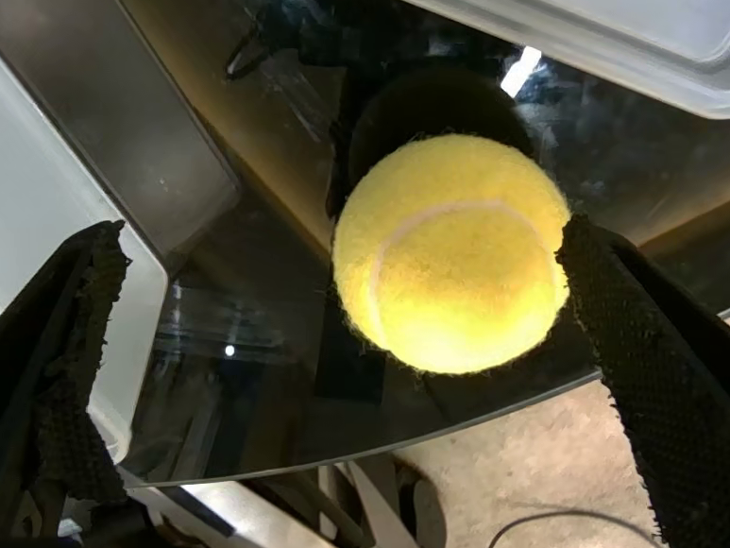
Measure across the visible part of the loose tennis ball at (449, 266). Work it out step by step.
Real span: about 6.3 cm
Endpoints: (447, 374), (453, 133)
Apparent span = sqrt((453 - 447)^2 + (374 - 133)^2) = 241 px
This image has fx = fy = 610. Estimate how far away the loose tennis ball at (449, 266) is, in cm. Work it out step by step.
Depth = focal length * real span / apparent span = 610 * 6.3 / 241 = 15.9 cm
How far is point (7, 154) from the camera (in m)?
0.192
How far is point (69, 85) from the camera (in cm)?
19.8
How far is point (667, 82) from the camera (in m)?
0.157
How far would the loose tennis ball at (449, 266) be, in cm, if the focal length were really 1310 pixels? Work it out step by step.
Depth = focal length * real span / apparent span = 1310 * 6.3 / 241 = 34.2 cm
